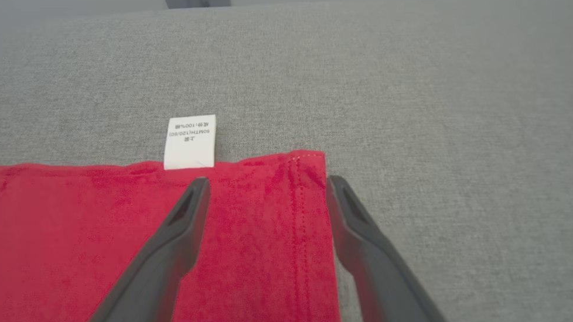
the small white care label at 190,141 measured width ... 2.5 cm
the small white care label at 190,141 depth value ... 14.8 cm
